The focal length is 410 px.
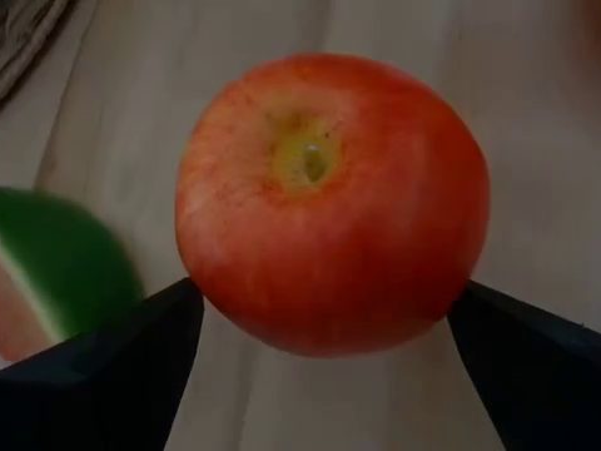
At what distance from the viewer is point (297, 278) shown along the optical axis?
80 mm

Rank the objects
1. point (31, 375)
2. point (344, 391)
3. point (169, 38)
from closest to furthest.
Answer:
point (31, 375)
point (344, 391)
point (169, 38)

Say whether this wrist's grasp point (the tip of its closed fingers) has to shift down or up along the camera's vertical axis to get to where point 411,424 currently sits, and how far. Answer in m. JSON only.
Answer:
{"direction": "down", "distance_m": 0.041}

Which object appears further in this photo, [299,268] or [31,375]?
[299,268]

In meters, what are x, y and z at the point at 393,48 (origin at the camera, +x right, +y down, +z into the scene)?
(0.036, -0.069, 0.158)

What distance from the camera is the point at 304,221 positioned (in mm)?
80

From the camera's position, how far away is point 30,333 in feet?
0.444

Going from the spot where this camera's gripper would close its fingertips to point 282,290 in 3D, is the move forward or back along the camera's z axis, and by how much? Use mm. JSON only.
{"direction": "back", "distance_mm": 28}

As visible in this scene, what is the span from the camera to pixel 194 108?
0.180 m

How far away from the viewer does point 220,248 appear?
86 millimetres

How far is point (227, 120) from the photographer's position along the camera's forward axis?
9.0 cm

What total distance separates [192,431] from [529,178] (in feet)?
0.475

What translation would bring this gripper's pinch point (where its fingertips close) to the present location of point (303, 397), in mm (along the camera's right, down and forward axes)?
(-7, 38, 26)

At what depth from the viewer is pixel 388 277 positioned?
7.7 centimetres

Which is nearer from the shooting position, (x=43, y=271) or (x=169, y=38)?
(x=43, y=271)

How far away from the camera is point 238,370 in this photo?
144mm

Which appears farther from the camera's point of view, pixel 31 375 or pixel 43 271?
pixel 43 271

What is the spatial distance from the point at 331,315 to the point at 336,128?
38 mm

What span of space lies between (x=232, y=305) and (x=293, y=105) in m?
0.046

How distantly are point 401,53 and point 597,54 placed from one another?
6.4 centimetres

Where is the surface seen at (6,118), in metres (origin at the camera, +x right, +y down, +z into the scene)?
(-0.161, -0.059, 0.218)

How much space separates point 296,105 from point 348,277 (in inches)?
1.51

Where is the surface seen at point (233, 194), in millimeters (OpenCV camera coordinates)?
(-14, -6, 86)

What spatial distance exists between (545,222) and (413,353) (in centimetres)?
5.8

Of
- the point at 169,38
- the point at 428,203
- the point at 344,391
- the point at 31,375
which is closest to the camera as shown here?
the point at 31,375

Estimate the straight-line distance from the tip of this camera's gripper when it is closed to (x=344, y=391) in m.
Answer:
0.042

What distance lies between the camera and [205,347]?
0.151 metres
